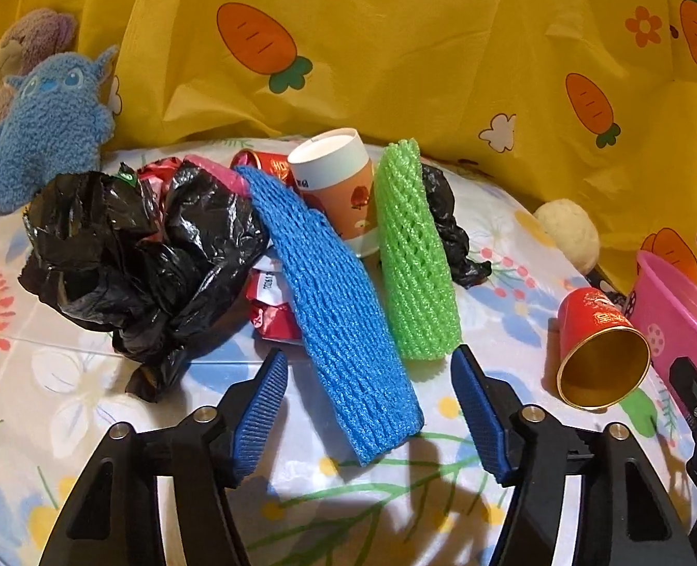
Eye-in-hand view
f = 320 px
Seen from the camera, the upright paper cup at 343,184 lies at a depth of 20.0 cm.
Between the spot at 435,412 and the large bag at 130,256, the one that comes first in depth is the large bag at 130,256.
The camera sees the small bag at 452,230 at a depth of 23.9 cm.
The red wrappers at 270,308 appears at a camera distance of 15.0 cm.
